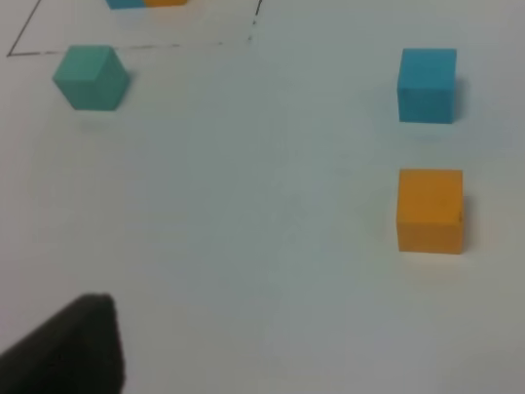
Question: Should a gripper that must stay clear of the loose orange cube at pixel 429,210 avoid moving right from the loose teal-green cube at pixel 91,77, as seen by the camera?
Answer: Yes

Question: Someone behind the camera has a finger on the loose sky-blue cube at pixel 428,86. Should I tell them to slide it left or right to reach the loose teal-green cube at pixel 91,77?
Answer: Left

